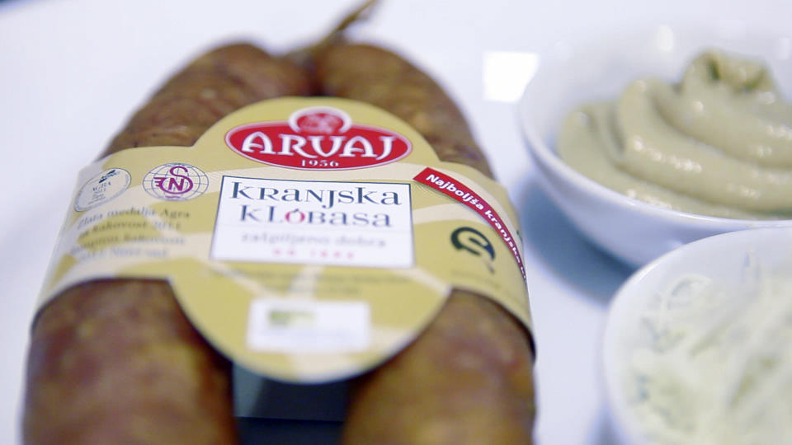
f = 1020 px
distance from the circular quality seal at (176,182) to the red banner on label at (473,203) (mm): 51
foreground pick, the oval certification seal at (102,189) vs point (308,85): oval certification seal at (102,189)
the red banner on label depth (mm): 176
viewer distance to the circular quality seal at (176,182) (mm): 172
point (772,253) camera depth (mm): 173
